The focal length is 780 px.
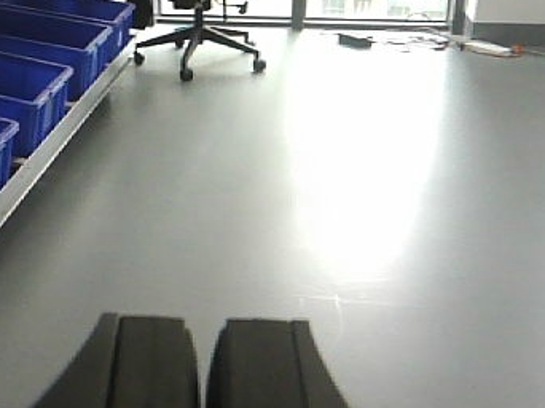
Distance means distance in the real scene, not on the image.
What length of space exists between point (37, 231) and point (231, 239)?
0.565 m

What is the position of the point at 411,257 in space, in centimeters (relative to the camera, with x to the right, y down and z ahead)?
(37.7, 14.7, 223.1)

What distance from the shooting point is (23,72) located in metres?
2.254

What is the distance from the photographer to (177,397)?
0.321 feet

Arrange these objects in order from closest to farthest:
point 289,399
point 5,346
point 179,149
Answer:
1. point 289,399
2. point 5,346
3. point 179,149

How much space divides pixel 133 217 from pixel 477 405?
113.7 centimetres

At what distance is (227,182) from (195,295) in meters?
0.719

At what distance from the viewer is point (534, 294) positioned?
6.814 feet

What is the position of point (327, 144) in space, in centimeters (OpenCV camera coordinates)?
(20.7, -22.8, 306.1)

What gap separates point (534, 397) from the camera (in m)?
1.703

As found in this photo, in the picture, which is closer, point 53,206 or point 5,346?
point 5,346

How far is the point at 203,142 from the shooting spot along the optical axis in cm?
297.8

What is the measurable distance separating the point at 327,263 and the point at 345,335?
13.42 inches

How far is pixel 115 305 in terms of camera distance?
1.905m

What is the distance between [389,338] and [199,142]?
134.1 cm

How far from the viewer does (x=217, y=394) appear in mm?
101

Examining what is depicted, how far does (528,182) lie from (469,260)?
0.627 meters

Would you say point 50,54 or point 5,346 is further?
point 50,54

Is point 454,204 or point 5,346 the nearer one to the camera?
point 5,346

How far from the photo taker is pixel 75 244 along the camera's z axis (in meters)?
2.176

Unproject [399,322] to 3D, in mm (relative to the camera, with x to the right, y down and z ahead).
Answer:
(298, 284, 1937)

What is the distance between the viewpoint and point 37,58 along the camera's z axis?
7.950ft

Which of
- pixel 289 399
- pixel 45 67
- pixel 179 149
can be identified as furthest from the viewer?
pixel 179 149
